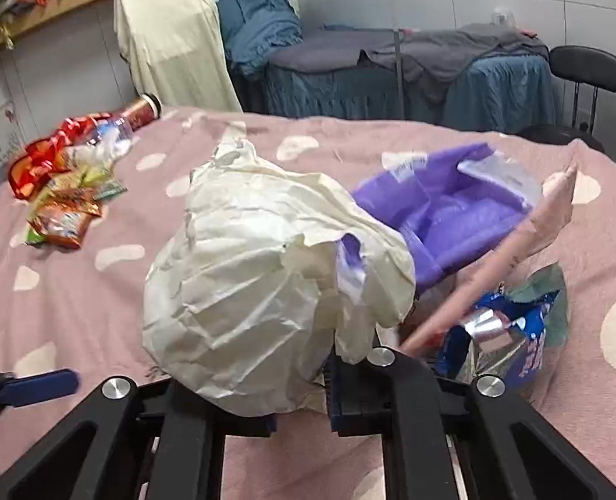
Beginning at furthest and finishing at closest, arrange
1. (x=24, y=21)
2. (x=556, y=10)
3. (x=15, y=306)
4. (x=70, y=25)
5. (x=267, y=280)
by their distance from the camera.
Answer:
1. (x=70, y=25)
2. (x=24, y=21)
3. (x=556, y=10)
4. (x=15, y=306)
5. (x=267, y=280)

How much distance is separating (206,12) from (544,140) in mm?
1468

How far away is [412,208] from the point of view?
198mm

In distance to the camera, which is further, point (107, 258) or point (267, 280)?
point (107, 258)

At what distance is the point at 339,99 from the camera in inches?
48.08

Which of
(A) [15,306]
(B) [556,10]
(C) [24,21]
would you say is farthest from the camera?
(C) [24,21]

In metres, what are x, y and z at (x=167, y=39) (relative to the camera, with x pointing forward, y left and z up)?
(1.276, 0.618, 0.903)

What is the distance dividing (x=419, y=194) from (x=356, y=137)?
1.056ft

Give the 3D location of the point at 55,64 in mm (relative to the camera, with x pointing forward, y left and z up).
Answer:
(1471, 1466, 1010)

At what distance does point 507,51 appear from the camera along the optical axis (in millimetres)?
826

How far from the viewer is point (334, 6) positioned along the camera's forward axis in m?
2.07

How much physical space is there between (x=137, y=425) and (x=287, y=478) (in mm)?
126

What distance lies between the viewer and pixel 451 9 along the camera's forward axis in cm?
128.5

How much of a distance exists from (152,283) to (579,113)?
4.572 feet

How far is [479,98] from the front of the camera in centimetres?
82.0

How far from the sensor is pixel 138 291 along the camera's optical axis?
1.026ft

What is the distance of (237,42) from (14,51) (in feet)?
4.54

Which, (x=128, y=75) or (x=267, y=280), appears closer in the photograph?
(x=267, y=280)

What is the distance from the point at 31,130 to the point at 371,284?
2.35 m

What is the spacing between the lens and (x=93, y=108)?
1719mm

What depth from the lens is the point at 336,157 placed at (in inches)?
18.32

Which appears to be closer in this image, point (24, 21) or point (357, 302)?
point (357, 302)

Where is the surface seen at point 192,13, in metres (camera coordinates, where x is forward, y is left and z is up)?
(1.275, 0.517, 1.039)
